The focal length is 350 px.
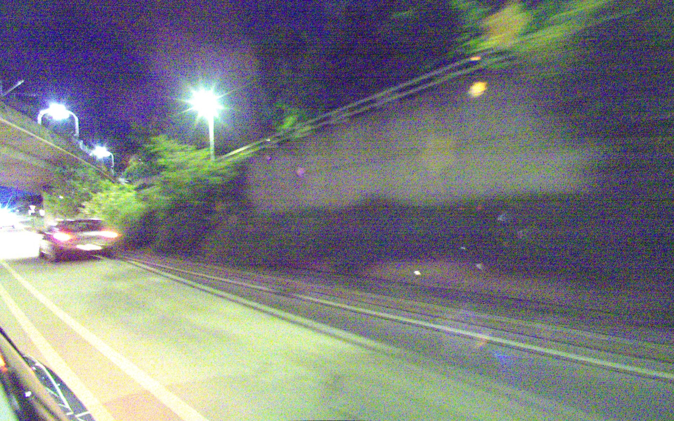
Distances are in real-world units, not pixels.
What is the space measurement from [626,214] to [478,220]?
1833 millimetres

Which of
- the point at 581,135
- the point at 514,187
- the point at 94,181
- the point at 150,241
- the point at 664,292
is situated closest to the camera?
the point at 664,292

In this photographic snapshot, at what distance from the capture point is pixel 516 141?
6030 millimetres

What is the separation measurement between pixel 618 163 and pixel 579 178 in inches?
30.8

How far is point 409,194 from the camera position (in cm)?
747

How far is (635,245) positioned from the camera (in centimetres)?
407

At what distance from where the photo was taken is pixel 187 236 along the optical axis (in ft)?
37.0

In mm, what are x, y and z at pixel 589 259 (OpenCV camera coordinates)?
(3186, 599, 4322)

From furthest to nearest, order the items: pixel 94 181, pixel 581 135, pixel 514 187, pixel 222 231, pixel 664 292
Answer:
pixel 94 181, pixel 222 231, pixel 514 187, pixel 581 135, pixel 664 292

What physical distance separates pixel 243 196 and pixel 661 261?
34.8 ft

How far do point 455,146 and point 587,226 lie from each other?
2.83m

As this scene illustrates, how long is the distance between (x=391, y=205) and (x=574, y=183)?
297 centimetres

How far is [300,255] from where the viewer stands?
7.61m

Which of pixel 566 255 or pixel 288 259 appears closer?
pixel 566 255

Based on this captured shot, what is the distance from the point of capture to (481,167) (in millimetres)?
6445

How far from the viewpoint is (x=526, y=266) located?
484cm

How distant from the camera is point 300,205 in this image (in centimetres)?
986

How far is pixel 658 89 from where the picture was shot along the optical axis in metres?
4.75

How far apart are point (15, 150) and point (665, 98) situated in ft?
112

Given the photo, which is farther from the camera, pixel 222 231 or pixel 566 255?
pixel 222 231

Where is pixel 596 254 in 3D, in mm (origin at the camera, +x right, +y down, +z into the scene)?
(3281, 540, 4344)

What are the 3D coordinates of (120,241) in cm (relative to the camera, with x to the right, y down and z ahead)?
(-674, 99, 1115)

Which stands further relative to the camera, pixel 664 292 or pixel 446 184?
pixel 446 184
